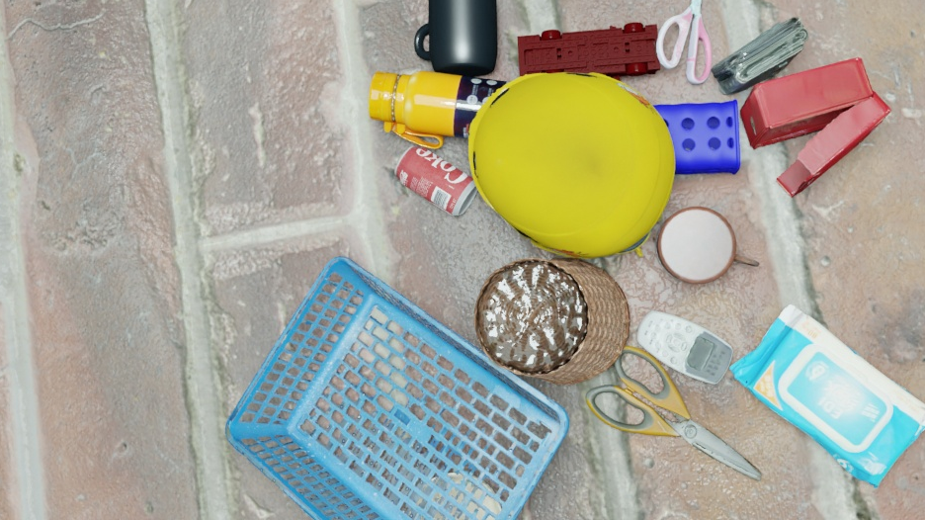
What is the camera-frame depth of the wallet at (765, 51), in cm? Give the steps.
Edge pixels: (719, 88), (806, 29)
True size across the line of sight ≈ 12.2 cm
Size in pixels = sqrt((806 - 719)^2 + (88 - 29)^2) = 105 px
Focal length ≈ 910 px
Depth = focal length * true size / size in pixels = 910 * 12.2 / 105 = 105.7 cm
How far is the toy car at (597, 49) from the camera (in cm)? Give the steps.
Edge pixels: (518, 56), (656, 48)
True size across the line of sight ≈ 17.0 cm
Size in pixels = sqrt((656 - 518)^2 + (56 - 48)^2) = 138 px
Depth = focal length * true size / size in pixels = 910 * 17.0 / 138 = 112.1 cm
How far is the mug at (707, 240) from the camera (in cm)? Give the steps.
Edge pixels: (660, 262), (758, 262)
True size across the line of sight ≈ 11.4 cm
Size in pixels = 758 - 660 = 98 px
Depth = focal length * true size / size in pixels = 910 * 11.4 / 98 = 105.9 cm
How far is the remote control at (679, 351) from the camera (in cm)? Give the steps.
Edge pixels: (639, 325), (729, 367)
True size across the line of sight ≈ 11.9 cm
Size in pixels = sqrt((729 - 639)^2 + (367 - 325)^2) = 99 px
Depth = focal length * true size / size in pixels = 910 * 11.9 / 99 = 109.4 cm
